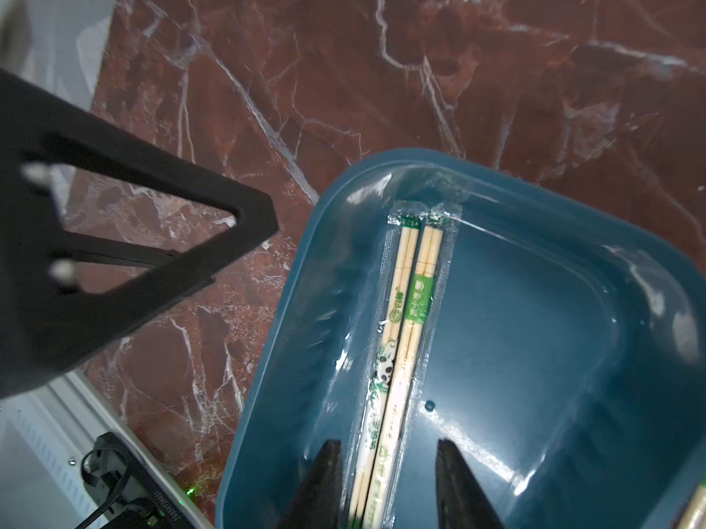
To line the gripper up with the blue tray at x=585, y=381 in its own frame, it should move 0.10 m to the right and 0.03 m down.
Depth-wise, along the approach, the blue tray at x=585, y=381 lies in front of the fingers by 0.06 m.
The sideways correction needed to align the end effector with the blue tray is 0.10 m to the right.
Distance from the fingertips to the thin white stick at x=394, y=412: 0.11 m.
